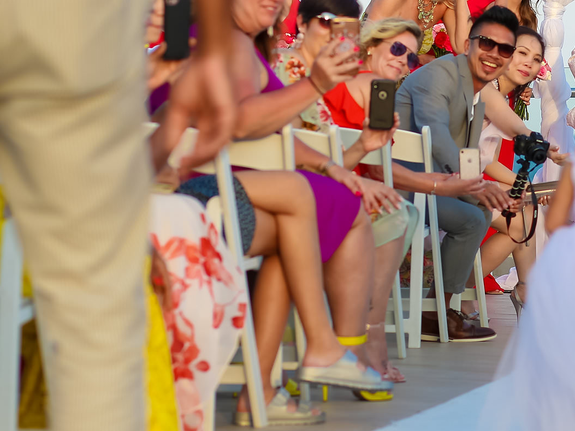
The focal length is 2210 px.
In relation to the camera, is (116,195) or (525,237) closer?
(116,195)

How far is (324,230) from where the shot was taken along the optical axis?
5465mm

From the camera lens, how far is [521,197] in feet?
25.3

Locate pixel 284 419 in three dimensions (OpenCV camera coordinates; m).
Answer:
(-0.01, 0.47, 5.15)

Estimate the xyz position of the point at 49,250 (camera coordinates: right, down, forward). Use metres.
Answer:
(-0.18, 0.03, 1.71)

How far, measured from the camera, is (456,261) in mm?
8474

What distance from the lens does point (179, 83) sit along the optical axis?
2.15 metres

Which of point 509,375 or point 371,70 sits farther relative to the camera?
point 371,70

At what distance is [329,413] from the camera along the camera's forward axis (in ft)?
18.2

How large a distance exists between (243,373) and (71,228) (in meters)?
3.50

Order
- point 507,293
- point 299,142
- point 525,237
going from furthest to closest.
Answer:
point 507,293
point 525,237
point 299,142

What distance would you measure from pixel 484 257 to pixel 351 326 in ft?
13.1

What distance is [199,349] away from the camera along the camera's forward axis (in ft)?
13.8

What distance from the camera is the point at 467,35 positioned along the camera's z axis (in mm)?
10109

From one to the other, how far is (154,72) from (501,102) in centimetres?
486

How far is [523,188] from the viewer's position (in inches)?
304

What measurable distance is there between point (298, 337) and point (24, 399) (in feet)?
6.43

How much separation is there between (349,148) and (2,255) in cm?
321

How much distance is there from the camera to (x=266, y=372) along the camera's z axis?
524 centimetres

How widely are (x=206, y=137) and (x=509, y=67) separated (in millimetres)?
7762

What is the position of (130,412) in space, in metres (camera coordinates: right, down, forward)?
(-0.13, 0.16, 1.77)

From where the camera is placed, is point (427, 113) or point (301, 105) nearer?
point (301, 105)

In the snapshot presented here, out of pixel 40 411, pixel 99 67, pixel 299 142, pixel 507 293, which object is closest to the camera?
pixel 99 67
